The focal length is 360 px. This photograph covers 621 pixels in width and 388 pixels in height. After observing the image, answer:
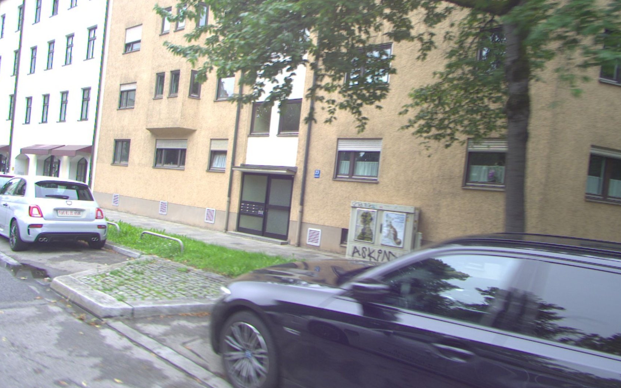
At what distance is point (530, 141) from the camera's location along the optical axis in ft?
14.9

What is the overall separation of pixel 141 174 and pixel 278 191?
27.9 ft

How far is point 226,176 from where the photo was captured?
14.5 meters

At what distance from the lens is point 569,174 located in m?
8.41

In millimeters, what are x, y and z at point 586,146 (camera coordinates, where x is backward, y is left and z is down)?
(-8496, -6574, -1078)

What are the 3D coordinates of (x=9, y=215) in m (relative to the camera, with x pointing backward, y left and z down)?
(-7.84, 6.25, 0.44)

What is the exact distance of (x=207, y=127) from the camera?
15382 mm

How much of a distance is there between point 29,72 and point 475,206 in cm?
3097

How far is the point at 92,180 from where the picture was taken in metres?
20.4

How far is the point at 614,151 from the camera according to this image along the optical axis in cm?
869

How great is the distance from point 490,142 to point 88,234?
31.5ft

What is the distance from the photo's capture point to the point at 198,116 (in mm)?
15710

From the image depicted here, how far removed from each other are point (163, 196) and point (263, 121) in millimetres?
5910

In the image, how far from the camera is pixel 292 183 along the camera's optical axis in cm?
1268

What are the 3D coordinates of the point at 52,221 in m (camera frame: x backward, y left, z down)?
(-7.45, 5.13, 0.53)

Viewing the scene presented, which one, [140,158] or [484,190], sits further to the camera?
[140,158]

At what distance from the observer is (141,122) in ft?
59.4

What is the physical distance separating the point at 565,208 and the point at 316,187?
685cm

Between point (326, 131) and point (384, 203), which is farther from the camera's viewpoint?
point (326, 131)

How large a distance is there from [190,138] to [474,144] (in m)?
11.5

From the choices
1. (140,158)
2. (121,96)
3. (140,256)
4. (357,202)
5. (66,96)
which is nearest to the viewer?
(140,256)

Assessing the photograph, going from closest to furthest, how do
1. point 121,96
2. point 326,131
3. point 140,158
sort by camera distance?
point 326,131 < point 140,158 < point 121,96

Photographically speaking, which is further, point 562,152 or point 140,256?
point 562,152
